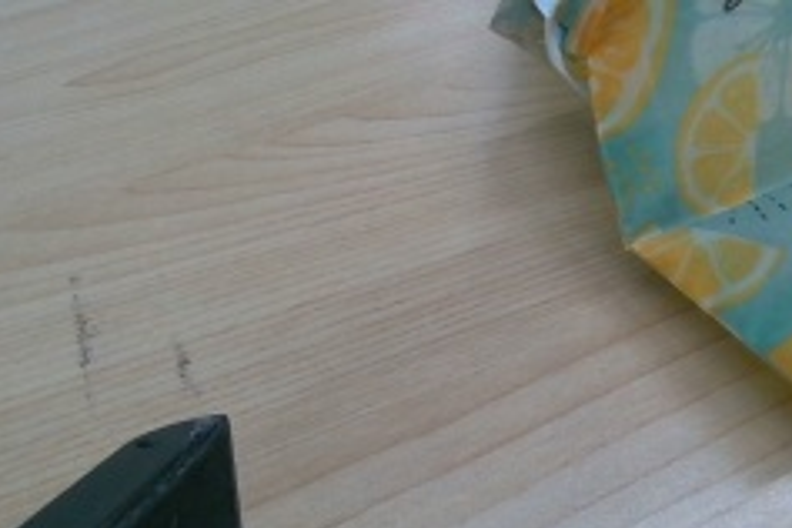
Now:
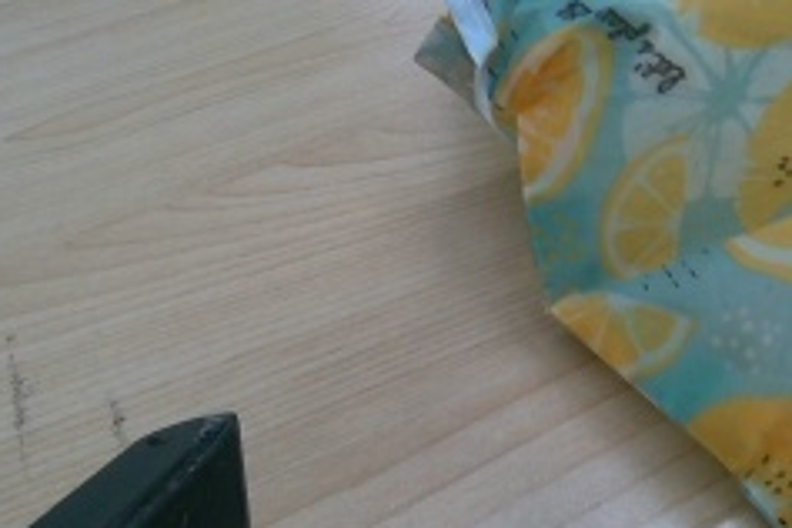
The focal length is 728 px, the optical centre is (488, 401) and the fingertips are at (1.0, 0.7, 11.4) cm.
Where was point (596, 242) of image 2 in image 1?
[673, 170]
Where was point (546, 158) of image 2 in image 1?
[617, 92]
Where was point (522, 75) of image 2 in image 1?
[591, 15]
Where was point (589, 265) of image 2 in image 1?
[668, 196]
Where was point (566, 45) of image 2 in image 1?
out of view
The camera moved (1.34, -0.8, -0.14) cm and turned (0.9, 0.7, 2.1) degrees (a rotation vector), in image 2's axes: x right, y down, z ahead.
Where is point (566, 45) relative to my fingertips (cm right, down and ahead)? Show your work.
Same point in image 1: out of view, so can't triangulate
Depth by eye ≈ 15.1 cm
Right of the camera = (x - centre x) * depth / focal length = (566 - 488) * 15.1 / 728 = 1.6 cm
Down from the camera = (y - centre y) * depth / focal length = (45 - 401) * 15.1 / 728 = -7.4 cm
From the fingertips = (right, down, depth) - fingertips = (1.6, -7.4, 15.1) - (1.0, 0.7, 11.4) = (0.6, -8.1, 3.7) cm
Between the fingers? no
